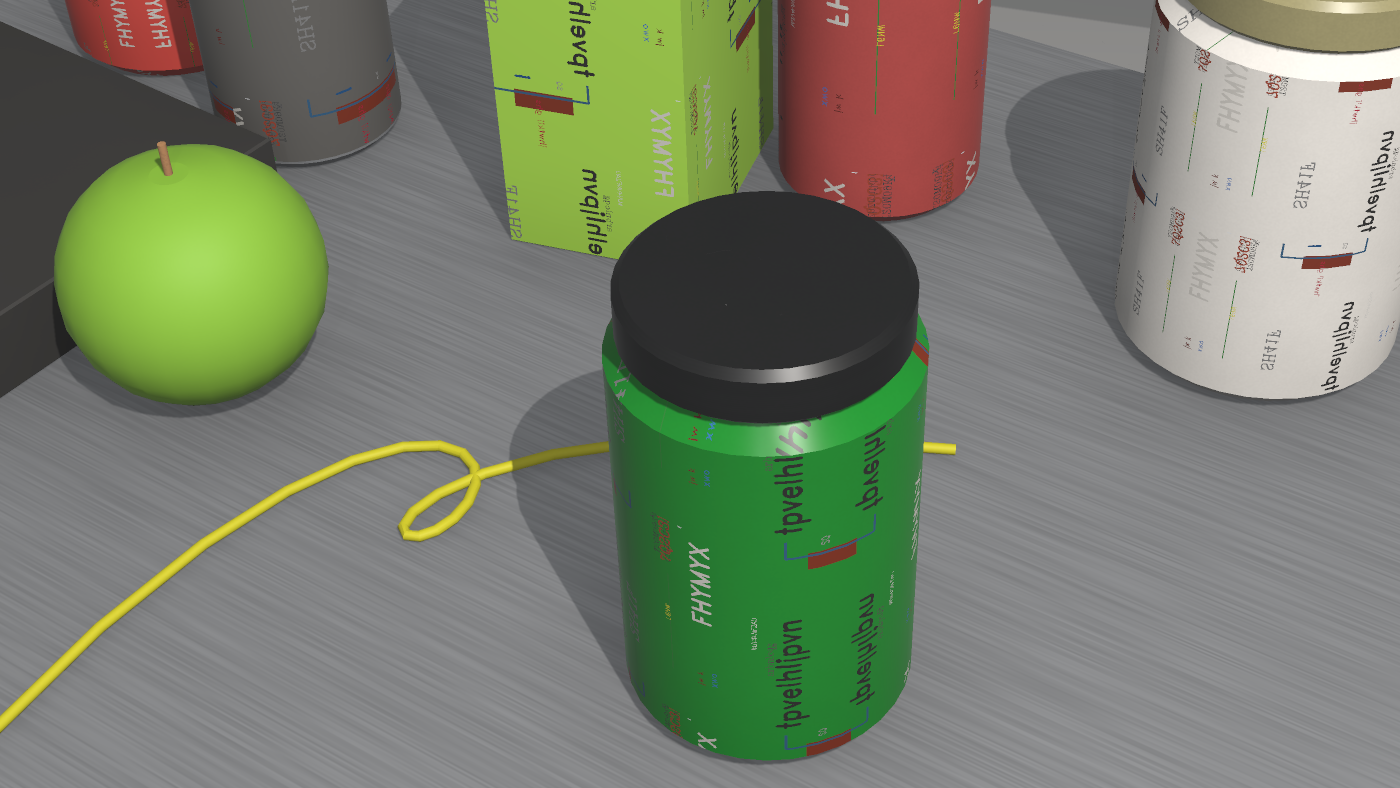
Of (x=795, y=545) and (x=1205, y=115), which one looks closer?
(x=795, y=545)

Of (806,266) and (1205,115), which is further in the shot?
(1205,115)

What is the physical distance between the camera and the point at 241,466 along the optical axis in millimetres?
588

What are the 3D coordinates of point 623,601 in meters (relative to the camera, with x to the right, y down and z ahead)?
(-0.019, 0.051, 0.497)

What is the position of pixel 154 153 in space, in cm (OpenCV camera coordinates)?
(-15.9, -7.0, 58.6)

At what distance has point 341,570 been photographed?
555 mm

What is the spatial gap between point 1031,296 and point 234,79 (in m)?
0.277

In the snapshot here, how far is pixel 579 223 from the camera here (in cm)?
65.3

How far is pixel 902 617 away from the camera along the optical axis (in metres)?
0.487

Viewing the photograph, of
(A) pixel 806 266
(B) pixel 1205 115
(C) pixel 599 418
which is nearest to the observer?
(A) pixel 806 266

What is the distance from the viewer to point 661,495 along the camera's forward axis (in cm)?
44.6

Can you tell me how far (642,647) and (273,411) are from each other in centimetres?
17.2

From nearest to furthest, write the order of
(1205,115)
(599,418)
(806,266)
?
(806,266)
(1205,115)
(599,418)

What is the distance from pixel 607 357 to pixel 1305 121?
0.204 m

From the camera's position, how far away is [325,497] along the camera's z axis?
577 mm

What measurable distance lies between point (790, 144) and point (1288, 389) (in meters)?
0.182

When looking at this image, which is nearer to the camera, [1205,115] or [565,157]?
[1205,115]

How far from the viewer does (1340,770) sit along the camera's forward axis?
1.617ft

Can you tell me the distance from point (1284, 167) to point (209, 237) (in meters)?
0.295

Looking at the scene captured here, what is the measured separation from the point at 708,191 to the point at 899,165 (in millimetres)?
62

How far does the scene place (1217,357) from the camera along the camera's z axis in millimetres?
584

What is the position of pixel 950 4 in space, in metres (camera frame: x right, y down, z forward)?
(0.077, -0.119, 0.615)

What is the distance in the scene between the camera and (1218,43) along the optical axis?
0.529 meters
